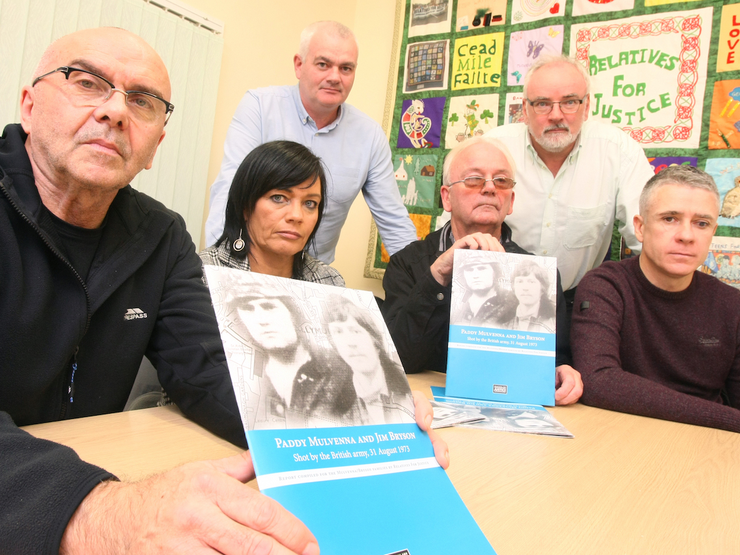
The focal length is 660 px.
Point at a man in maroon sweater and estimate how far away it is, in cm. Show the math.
Position in the image: (674, 323)
Endpoints: (643, 188), (702, 425)
Size in pixels = √((702 - 643)² + (425 - 188)²) = 244 px
Real size ≈ 51.7 cm
Depth = focal length · real size / size in pixels = 660 · 51.7 / 244 = 139.8 cm
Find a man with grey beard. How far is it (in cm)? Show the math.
Position in the image: (571, 172)
Endpoints: (551, 54), (571, 302)
Size in pixels = √((571 - 551)² + (302 - 54)²) = 249 px
Real size ≈ 72.7 cm
Depth = focal length · real size / size in pixels = 660 · 72.7 / 249 = 192.7 cm
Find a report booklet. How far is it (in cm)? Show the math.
Position in the image: (502, 327)
Endpoints: (500, 251), (504, 401)
Size in pixels = √((504 - 500)² + (401 - 251)²) = 150 px
Real size ≈ 27.1 cm
Depth = focal length · real size / size in pixels = 660 · 27.1 / 150 = 119.2 cm
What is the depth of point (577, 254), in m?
1.930
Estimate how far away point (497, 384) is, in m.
1.185
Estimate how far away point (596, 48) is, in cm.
246.5
